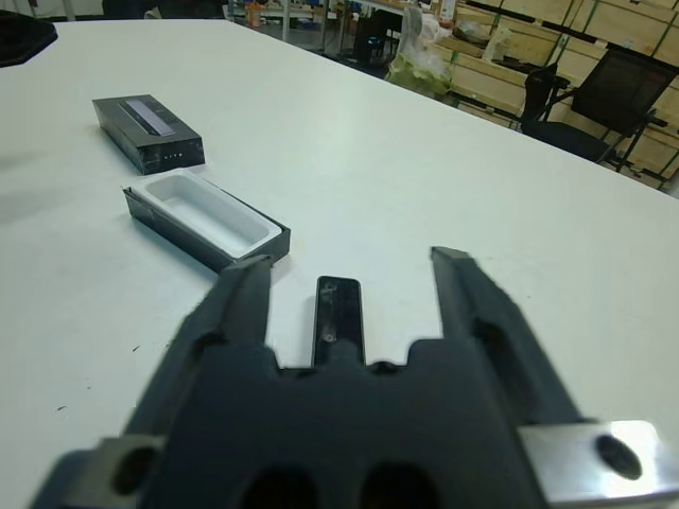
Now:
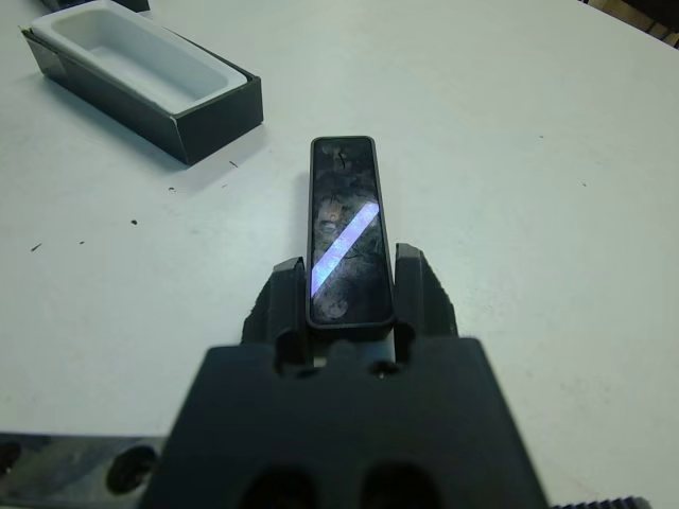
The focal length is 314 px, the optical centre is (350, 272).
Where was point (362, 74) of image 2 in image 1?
[353, 230]
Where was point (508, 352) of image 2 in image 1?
hidden
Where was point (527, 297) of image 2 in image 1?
hidden
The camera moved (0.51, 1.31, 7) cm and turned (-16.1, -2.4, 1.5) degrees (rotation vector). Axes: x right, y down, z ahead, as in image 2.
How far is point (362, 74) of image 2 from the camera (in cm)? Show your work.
Match in image 1: (353, 230)
Lens distortion: small
Without the rotation = (353, 230) rotated by (16.1, 2.4, -1.5) degrees = (365, 134)
Disparity in y = 134 − 74 = 60 px
Pixels from centre = 134 − 272 = -138 px
Depth = (focal length × move down − pixels from centre × move ahead) ÷ disparity = (314 × 1.31 − (-138) × 7) ÷ 60 = (411.34 − (-966)) ÷ 60 = 1377.34 ÷ 60 = 23.0 cm
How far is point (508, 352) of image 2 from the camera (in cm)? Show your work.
Match in image 1: hidden, so can't triangulate
Depth by eye ≈ 13.2 cm
